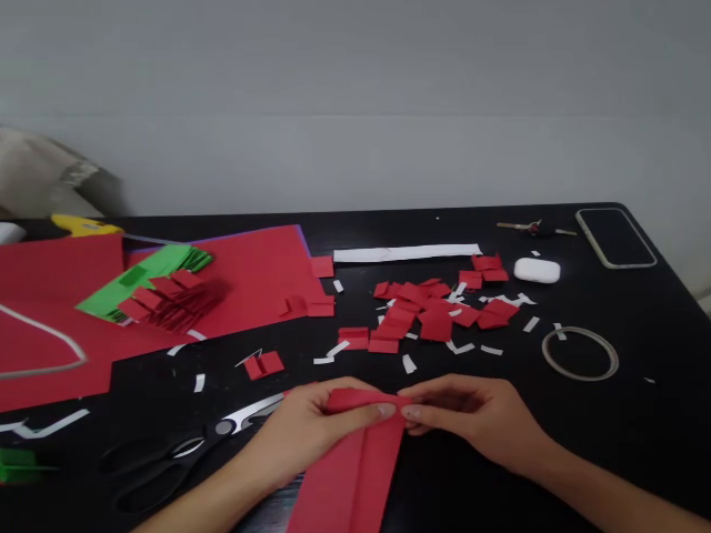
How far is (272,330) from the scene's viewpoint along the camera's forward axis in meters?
0.43

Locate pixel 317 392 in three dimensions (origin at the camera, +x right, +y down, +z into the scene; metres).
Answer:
(-0.034, 0.144, 0.294)

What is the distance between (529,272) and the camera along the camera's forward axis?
1.469ft

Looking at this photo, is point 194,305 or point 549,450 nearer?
point 549,450

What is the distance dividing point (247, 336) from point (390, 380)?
0.603 ft

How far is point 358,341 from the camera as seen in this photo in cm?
39.9

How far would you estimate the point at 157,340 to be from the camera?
43.3 cm

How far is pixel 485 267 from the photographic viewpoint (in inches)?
18.48

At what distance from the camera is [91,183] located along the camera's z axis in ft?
2.56

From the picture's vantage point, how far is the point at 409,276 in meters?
0.47

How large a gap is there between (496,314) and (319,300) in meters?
0.22

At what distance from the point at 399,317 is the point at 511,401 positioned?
187mm

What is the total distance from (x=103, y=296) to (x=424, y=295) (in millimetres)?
390

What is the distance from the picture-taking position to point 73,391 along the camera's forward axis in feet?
1.30

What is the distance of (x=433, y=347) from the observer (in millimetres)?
388

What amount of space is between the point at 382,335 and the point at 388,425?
0.15 metres

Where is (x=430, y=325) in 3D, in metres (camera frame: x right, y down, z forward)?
(0.089, 0.093, 0.404)

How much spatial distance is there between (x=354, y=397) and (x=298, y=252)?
0.30 meters

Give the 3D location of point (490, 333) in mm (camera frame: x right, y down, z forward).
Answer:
(161, 104, 394)
